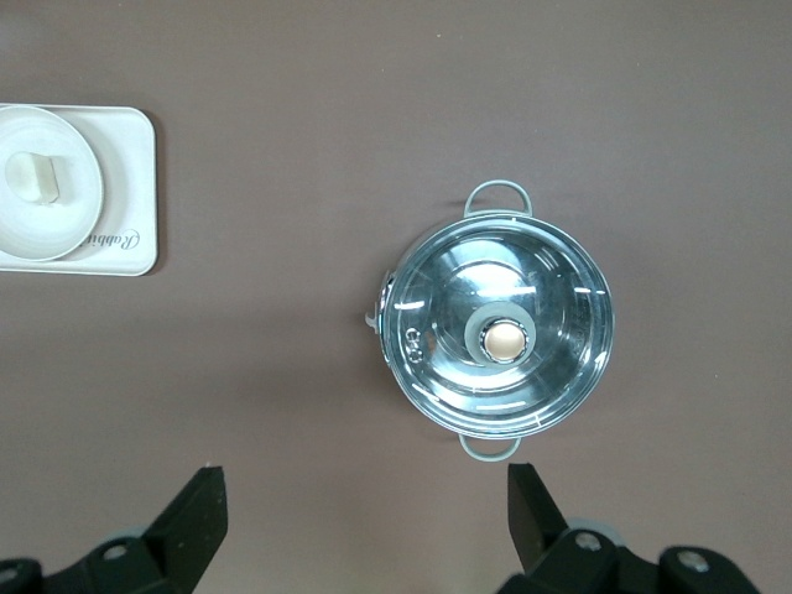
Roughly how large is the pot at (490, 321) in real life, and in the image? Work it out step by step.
Real size ~ 24.2 cm
Edge pixels: (415, 405), (577, 244)
Size in the image = sqrt((577 - 415)**2 + (405 - 244)**2) = 228 px
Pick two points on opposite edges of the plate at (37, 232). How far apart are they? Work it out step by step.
Real size ~ 19.3 cm
Edge pixels: (51, 113), (51, 259)
Size in the image = 259 - 113 = 146 px
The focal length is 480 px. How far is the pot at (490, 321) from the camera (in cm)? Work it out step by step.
Distance = focal length * real size / size in the image = 480 * 24.2 / 228 = 50.9 cm
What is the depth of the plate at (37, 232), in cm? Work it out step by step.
Distance = focal length * real size / size in the image = 480 * 19.3 / 146 = 63.5 cm
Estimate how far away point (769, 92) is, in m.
0.584
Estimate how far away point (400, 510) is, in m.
0.681
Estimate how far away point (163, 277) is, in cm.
65.5
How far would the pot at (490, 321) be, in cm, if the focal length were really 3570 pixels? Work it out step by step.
Distance = focal length * real size / size in the image = 3570 * 24.2 / 228 = 378.9 cm
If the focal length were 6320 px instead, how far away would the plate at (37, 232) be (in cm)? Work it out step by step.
Distance = focal length * real size / size in the image = 6320 * 19.3 / 146 = 835.5 cm
